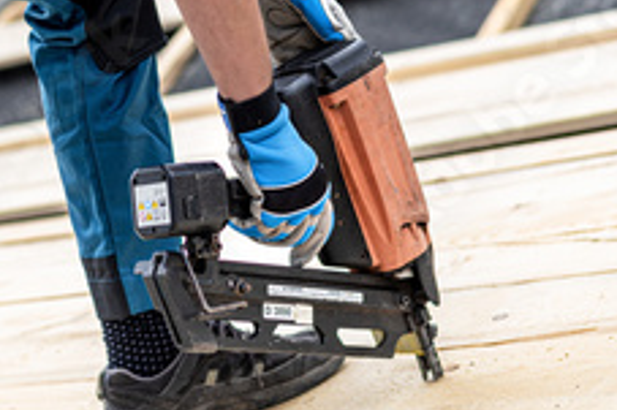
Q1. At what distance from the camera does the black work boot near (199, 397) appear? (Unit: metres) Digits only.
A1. 1.980

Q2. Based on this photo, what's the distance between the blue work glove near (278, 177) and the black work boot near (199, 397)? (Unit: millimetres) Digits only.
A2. 294

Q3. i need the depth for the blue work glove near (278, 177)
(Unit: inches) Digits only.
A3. 71.1

